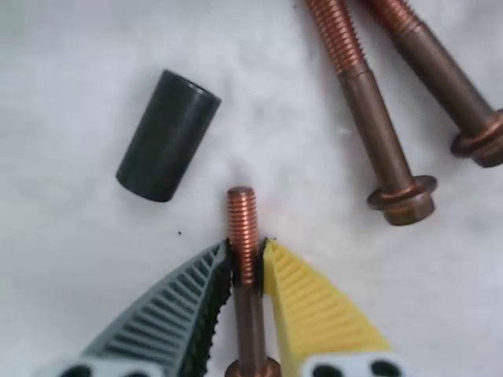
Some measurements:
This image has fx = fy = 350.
the copper bolt depth value (m)	0.11
the white table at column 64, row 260 compared to the loose black sleeve, nearer	loose black sleeve
real length of the loose black sleeve (m)	0.04
width across the loose black sleeve (m)	0.02
